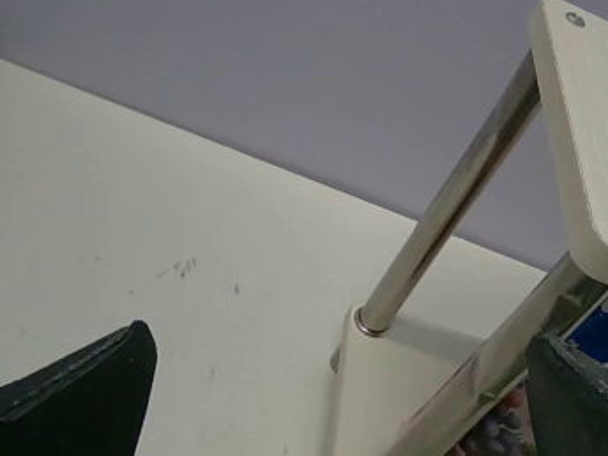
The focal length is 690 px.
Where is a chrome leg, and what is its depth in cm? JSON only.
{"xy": [566, 296], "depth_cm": 28.1}
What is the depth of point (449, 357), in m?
0.570
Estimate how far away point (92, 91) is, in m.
0.702
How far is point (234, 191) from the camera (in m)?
0.689
